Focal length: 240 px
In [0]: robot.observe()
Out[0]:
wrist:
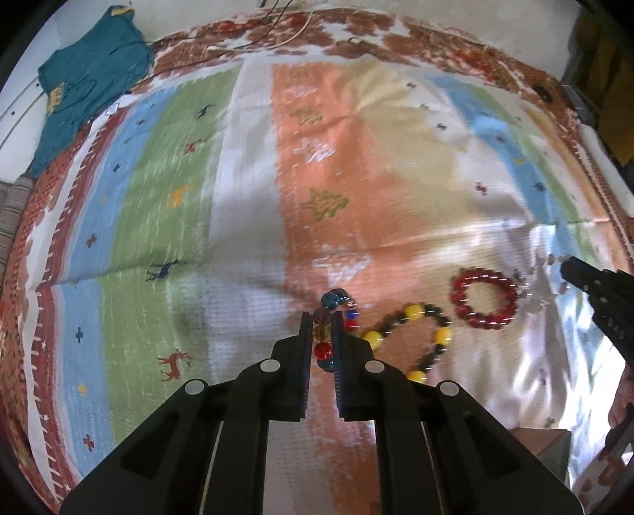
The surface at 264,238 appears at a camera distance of 19.4 cm.
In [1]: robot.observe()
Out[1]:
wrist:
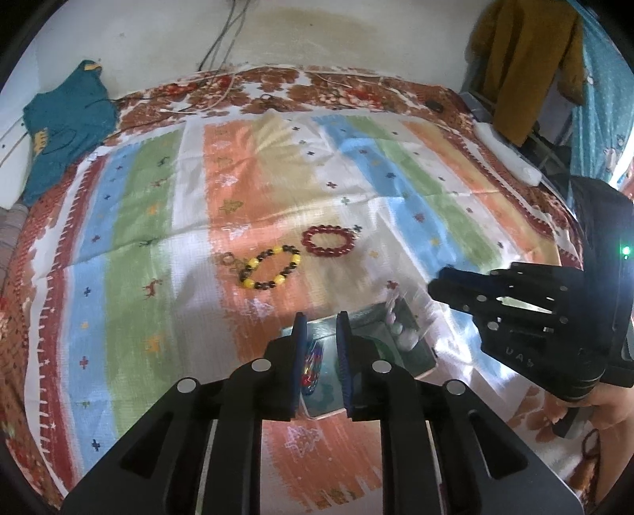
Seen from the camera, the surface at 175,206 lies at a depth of 35.7 cm.
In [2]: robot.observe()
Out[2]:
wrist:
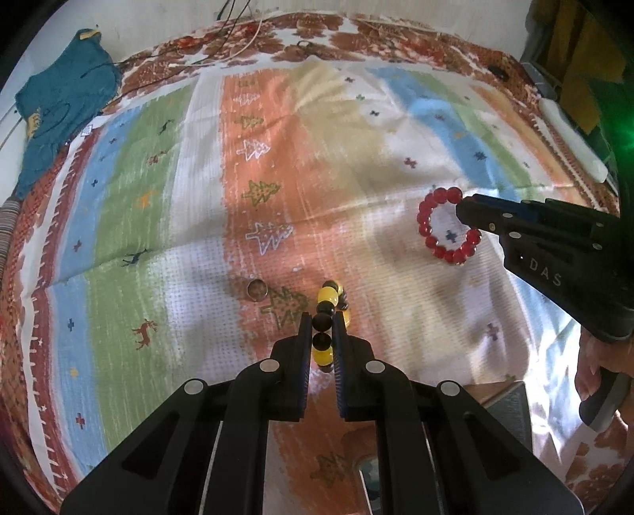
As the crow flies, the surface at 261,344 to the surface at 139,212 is 21.0 cm.
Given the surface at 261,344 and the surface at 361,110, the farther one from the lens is the surface at 361,110.
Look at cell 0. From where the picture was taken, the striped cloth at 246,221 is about 20.0 cm away.
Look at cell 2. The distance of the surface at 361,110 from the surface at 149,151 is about 32.7 cm.
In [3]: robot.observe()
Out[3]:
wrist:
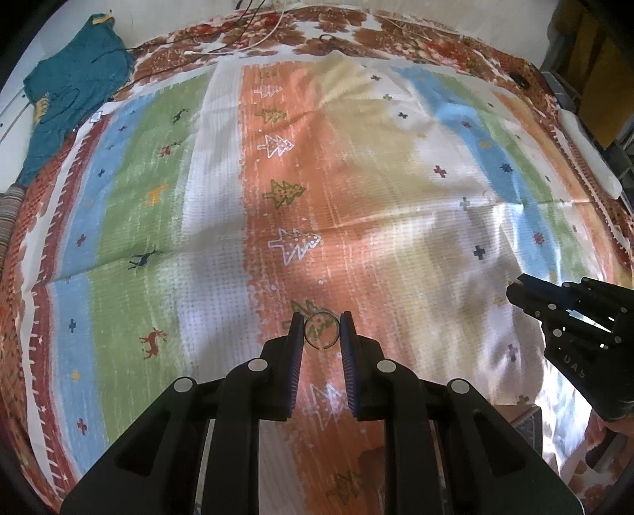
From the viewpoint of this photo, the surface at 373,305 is 19.7 cm away.
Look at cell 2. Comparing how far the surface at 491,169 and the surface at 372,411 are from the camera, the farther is the surface at 491,169.
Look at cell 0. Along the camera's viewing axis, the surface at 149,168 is 22.3 cm out.
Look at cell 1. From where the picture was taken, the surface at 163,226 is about 32.9 cm away.
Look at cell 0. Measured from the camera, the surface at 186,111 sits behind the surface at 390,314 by 9.1 cm.
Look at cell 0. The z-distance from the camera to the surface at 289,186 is 21.9 cm.
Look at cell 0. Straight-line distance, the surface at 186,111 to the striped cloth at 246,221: 24.2 cm.
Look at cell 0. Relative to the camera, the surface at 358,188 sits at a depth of 22.2 cm.
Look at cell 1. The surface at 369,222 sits 40.6 cm from the camera.
